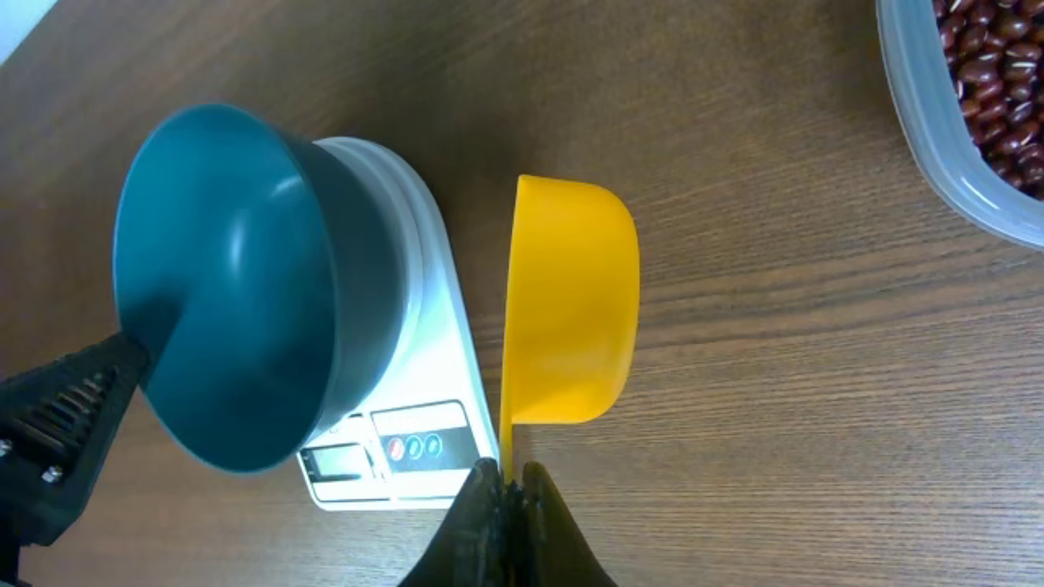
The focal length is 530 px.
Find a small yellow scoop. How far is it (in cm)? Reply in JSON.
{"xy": [571, 326], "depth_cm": 10.9}
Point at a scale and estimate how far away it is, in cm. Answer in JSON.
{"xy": [389, 462], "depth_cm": 31.2}
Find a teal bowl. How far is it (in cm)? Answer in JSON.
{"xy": [258, 284], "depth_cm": 32.2}
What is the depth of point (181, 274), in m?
0.30
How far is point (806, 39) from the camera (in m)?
0.21
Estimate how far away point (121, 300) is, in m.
0.29
